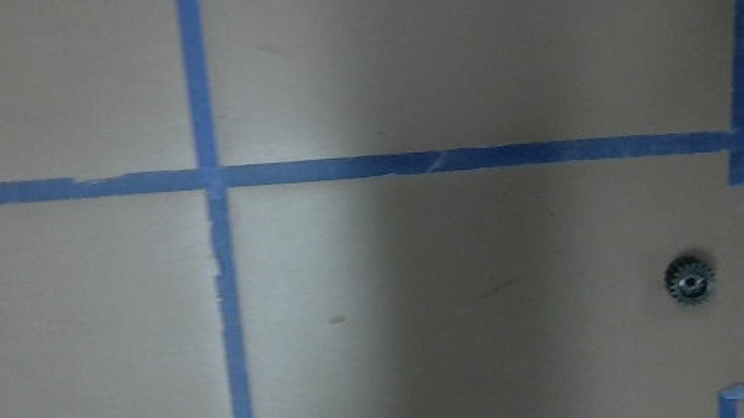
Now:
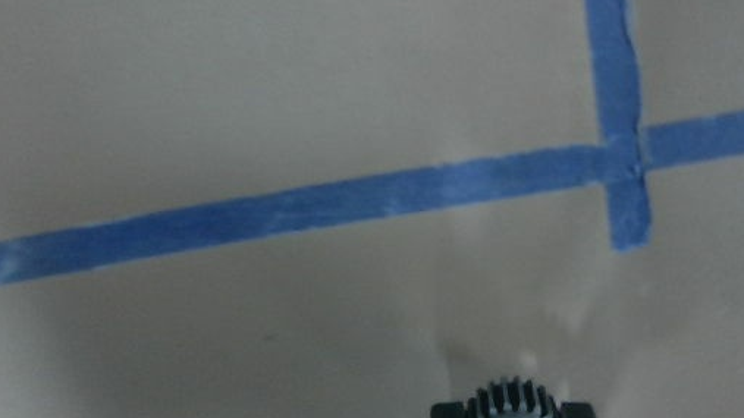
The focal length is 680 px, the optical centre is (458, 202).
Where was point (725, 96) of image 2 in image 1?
out of view
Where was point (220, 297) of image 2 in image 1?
[535, 189]
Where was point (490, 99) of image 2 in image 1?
[681, 105]
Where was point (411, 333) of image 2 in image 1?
[624, 219]
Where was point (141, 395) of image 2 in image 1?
[484, 237]
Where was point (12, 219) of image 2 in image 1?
[446, 140]
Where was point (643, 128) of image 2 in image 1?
out of view
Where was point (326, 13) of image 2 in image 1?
[613, 59]
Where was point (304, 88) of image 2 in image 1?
[596, 92]
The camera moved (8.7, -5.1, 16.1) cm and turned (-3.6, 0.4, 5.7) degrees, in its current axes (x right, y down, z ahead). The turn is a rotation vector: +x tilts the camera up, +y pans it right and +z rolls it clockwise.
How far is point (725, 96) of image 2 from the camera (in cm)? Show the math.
Match in image 1: out of view, so can't triangulate
Depth ≈ 14.8 cm
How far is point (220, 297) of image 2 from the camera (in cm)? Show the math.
Match in image 1: (535, 189)
Lens distortion: small
Without the rotation = (535, 189) rotated by (3.6, -0.4, -5.7) degrees = (527, 139)
Disparity in x = 527 - 220 = 307 px
Pixels from centre = 527 - 458 = 69 px
Depth = (focal length × move right - pixels from centre × move ahead) / disparity = (680 × 8.7 - 69 × 16.1) / 307 = (5916 - 1110.9) / 307 = 4805.1 / 307 = 15.7 cm
